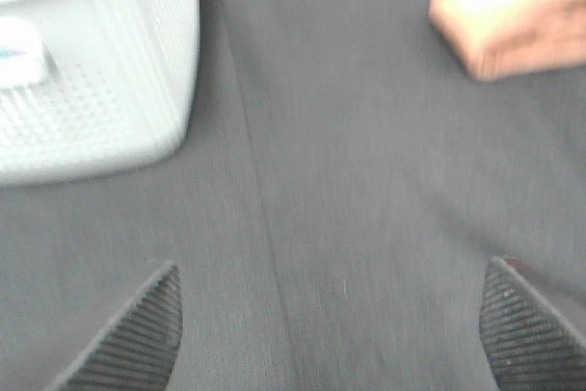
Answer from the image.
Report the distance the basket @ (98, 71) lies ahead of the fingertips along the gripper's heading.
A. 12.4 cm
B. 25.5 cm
B. 25.5 cm
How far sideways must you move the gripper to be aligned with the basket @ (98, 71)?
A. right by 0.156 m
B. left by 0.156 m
B. left by 0.156 m
